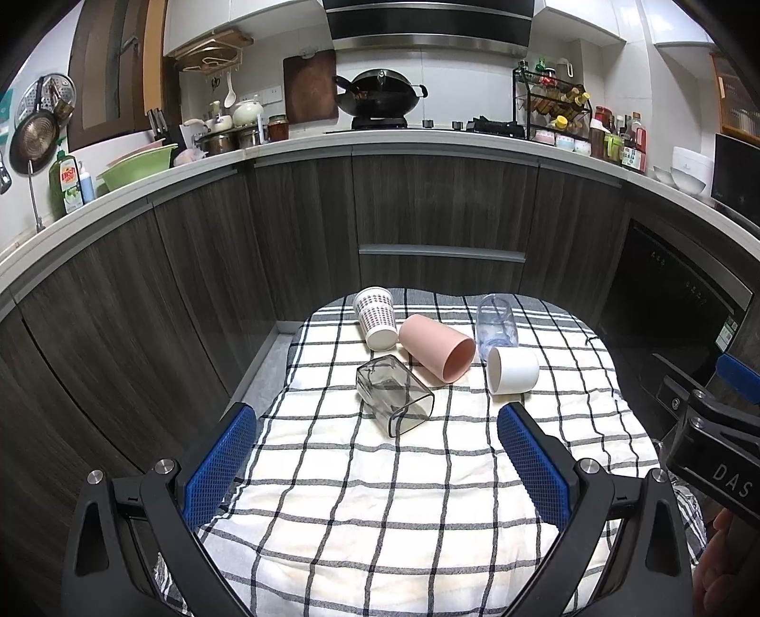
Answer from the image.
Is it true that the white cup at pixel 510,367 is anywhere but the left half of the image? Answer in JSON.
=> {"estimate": "yes"}
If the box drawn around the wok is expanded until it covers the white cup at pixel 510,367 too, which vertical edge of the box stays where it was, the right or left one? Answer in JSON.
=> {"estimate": "left"}
